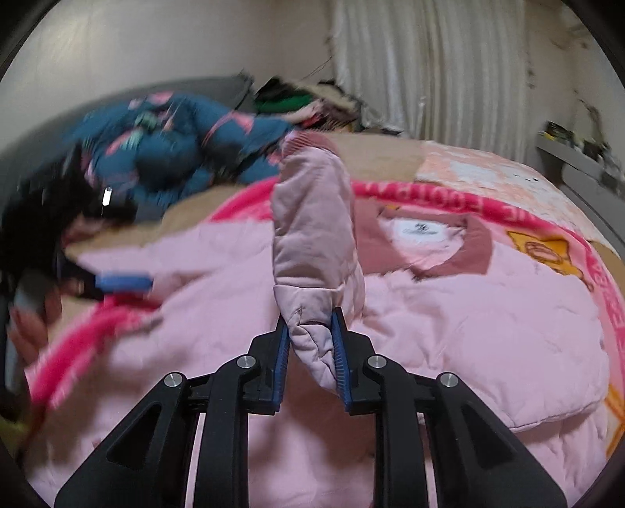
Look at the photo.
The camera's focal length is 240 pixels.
Q: Ranking the spot at pixel column 134, row 175 and the spot at pixel column 440, row 140 by distance from the camera, which comes out farther? Return JSON.
A: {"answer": "spot at pixel column 440, row 140"}
Q: If you stretched a string from the spot at pixel column 231, row 69 straight to the spot at pixel column 440, row 140, how long would it be? I need it in mm. Return JSON.
A: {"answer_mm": 2137}
Q: Could you tell me how far apart the spot at pixel column 139, row 397 and the spot at pixel column 259, row 54 really are? I need it in mm. Return JSON.
A: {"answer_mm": 2837}
Q: Tell me the distance between the spot at pixel column 144, row 219 and the spot at pixel column 128, row 265. I need it in mm. Return JSON.
A: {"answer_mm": 356}
